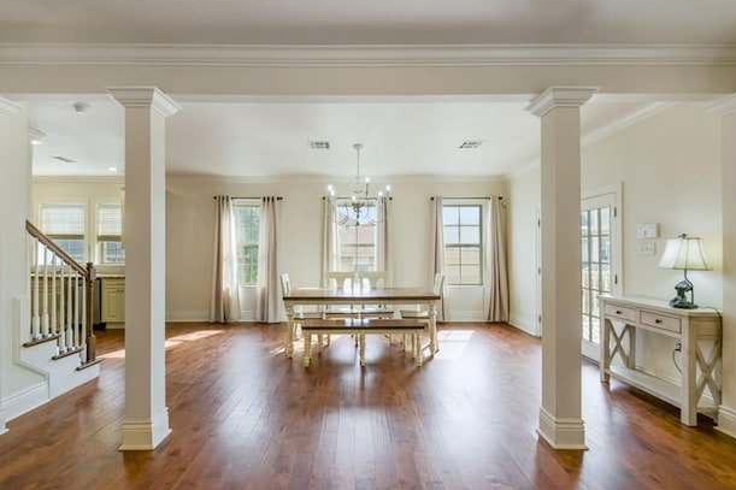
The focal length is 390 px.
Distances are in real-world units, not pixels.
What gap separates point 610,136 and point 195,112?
428cm

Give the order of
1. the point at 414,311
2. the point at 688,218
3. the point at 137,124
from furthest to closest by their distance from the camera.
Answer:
the point at 414,311
the point at 688,218
the point at 137,124

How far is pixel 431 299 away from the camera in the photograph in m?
4.51

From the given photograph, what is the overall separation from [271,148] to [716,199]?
4491 mm

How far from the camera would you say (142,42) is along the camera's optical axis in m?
2.49

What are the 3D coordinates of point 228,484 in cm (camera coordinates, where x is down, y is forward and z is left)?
(128, 206, 75)

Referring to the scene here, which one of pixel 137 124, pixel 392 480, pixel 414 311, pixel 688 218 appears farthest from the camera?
pixel 414 311

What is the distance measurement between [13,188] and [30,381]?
61.2 inches

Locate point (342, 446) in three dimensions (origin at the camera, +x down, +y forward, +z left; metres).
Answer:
(1.28, 2.46, 0.16)

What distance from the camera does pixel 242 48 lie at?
100 inches

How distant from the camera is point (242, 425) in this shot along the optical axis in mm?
2766

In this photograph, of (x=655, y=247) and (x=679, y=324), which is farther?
(x=655, y=247)

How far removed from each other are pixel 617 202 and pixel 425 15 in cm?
301

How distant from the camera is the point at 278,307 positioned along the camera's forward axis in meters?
6.89

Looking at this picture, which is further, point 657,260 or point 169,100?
point 657,260

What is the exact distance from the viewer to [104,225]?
691 cm

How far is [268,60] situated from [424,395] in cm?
289

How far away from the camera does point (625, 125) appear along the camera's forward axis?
394 centimetres

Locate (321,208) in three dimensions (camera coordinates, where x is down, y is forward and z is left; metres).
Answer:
(-0.64, 6.93, 0.84)

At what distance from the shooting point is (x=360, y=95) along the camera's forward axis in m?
2.63

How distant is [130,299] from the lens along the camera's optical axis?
8.01 ft

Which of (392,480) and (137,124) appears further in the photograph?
(137,124)

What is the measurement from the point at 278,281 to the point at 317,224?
121 cm
